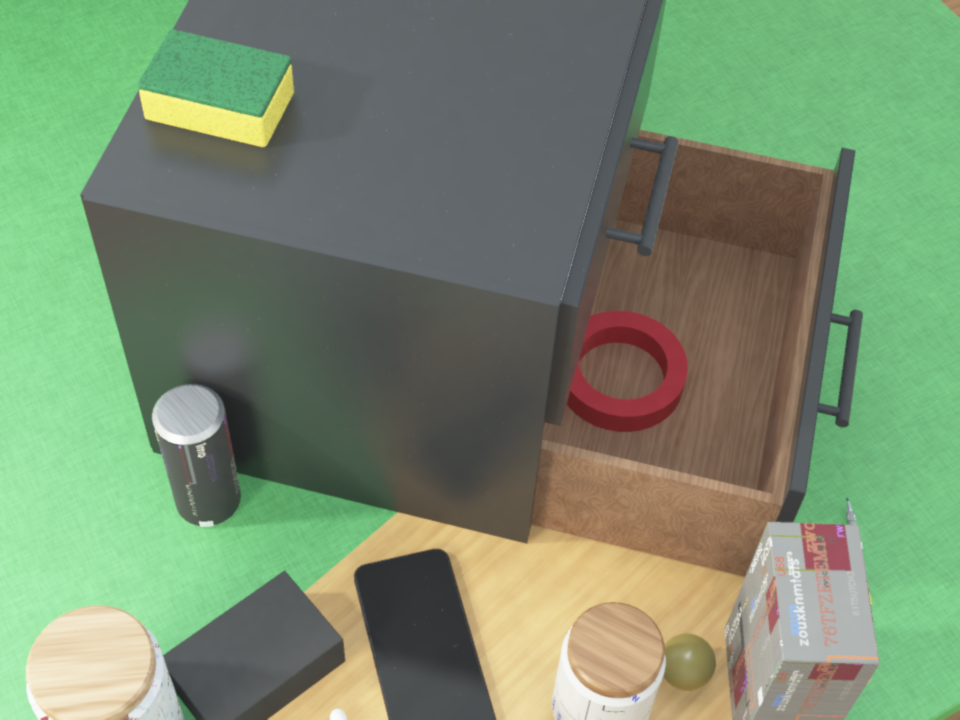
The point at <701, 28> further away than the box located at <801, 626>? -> Yes
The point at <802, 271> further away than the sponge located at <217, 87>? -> Yes
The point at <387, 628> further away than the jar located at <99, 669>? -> Yes
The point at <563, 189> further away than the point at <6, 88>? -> No
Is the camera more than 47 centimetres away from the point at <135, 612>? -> Yes
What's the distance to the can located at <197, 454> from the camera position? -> 108.2 centimetres
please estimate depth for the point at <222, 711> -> 104.2 centimetres
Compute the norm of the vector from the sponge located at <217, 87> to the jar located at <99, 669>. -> 39.1 centimetres
